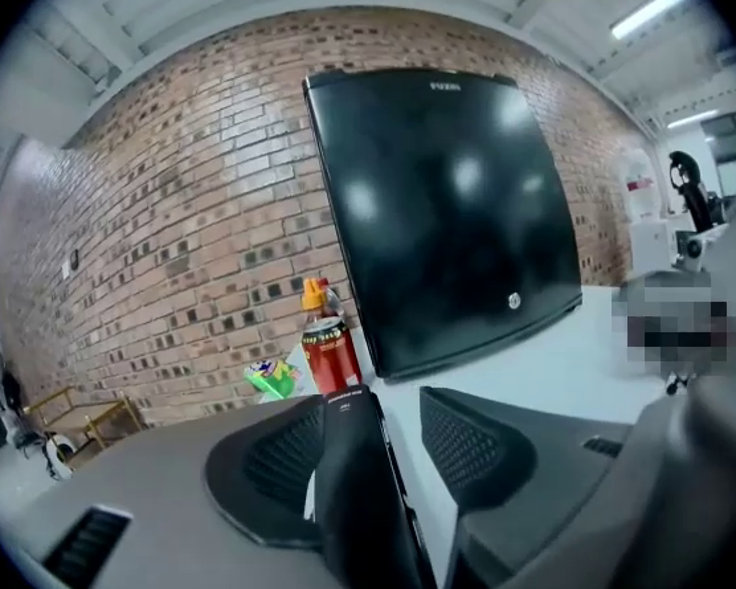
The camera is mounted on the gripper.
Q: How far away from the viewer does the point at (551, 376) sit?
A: 0.171 m
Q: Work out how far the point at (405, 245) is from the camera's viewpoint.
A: 0.235 m
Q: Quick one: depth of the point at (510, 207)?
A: 0.235 m
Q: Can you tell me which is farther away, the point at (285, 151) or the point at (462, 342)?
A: the point at (285, 151)
